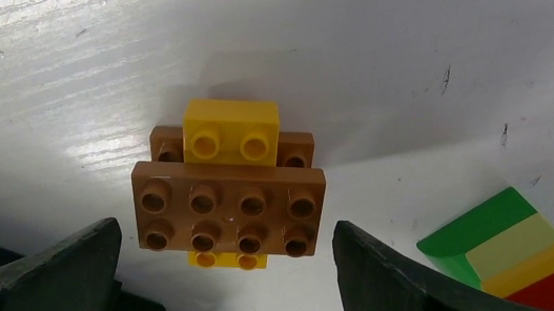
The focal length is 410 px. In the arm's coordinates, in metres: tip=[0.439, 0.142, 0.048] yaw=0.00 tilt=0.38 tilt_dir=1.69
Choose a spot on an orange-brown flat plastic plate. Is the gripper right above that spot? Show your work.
Orange-brown flat plastic plate: at (229, 207)
Going straight down, the gripper lands at: (224, 229)
Offset right in the picture ~ 0.003 m
Offset up in the picture ~ 0.013 m
Picture right, in the arm's axes = (cos(yaw), sin(yaw)) = (cos(0.00), sin(0.00)) = (1.000, 0.000)
Picture up, in the arm's axes = (-sin(yaw), cos(yaw)) = (0.000, 1.000)
Move = offset right * picture right + offset up * picture up = 0.003 * (1.000, 0.000) + 0.013 * (0.000, 1.000) = (0.003, 0.013) m
Target = tip + move = (0.439, 0.142) + (0.003, 0.013) = (0.442, 0.155) m
Distance to move = sqrt(0.003**2 + 0.013**2) = 0.013 m
Lined up (within 0.02 m)? 0.013 < 0.02, so yes
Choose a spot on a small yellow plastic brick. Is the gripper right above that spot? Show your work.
Small yellow plastic brick: at (231, 130)
Going straight down, the gripper lands at: (224, 229)
Offset right in the picture ~ 0.003 m
Offset up in the picture ~ 0.037 m
Picture right, in the arm's axes = (cos(yaw), sin(yaw)) = (cos(0.00), sin(0.00)) = (1.000, 0.000)
Picture up, in the arm's axes = (-sin(yaw), cos(yaw)) = (0.000, 1.000)
Move = offset right * picture right + offset up * picture up = 0.003 * (1.000, 0.000) + 0.037 * (0.000, 1.000) = (0.003, 0.037) m
Target = tip + move = (0.439, 0.142) + (0.003, 0.037) = (0.442, 0.179) m
Distance to move = sqrt(0.003**2 + 0.037**2) = 0.037 m
Lined up (within 0.02 m)? 0.037 >= 0.02, so no
